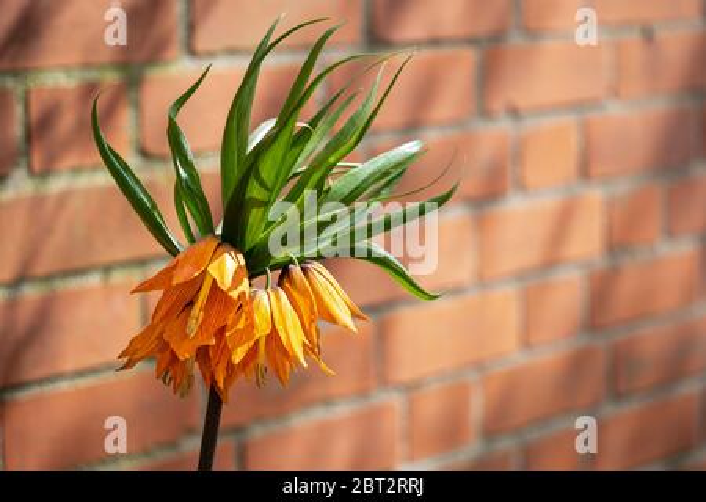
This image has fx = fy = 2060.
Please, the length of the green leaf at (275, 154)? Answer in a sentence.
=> The length of the green leaf at (275, 154) is about 13.4 centimetres.
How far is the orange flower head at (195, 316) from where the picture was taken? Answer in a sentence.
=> The distance from the camera to the orange flower head at (195, 316) is 114.1 centimetres.
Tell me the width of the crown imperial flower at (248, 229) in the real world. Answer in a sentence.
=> The crown imperial flower at (248, 229) is roughly 21.1 centimetres across.
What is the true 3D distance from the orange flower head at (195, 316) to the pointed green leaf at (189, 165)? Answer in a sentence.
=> The estimated distance from the pointed green leaf at (189, 165) to the orange flower head at (195, 316) is 10.0 centimetres.
